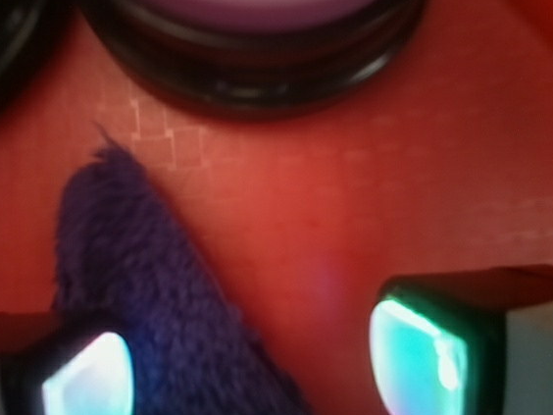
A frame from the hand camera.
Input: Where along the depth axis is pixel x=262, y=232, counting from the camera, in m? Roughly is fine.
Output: 0.09
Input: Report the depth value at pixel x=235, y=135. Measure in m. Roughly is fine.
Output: 0.09
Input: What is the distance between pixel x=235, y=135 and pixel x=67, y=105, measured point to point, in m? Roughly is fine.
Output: 0.05
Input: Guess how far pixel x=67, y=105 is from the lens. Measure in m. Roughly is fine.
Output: 0.09
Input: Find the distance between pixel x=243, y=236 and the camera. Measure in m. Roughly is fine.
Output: 0.09
